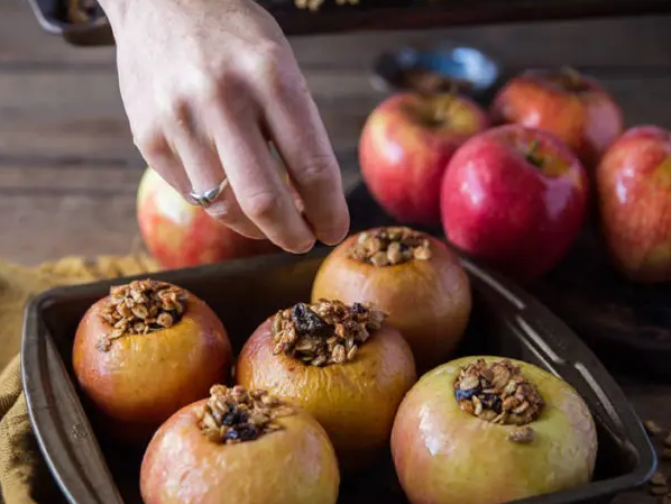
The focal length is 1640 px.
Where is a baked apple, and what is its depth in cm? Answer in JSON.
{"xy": [490, 437], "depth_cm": 62.6}
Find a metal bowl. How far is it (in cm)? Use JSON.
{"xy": [437, 71], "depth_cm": 107.6}
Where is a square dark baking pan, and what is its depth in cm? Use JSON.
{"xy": [367, 502], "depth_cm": 67.7}
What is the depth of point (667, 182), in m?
0.784
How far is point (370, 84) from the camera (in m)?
1.085
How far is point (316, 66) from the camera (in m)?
1.114
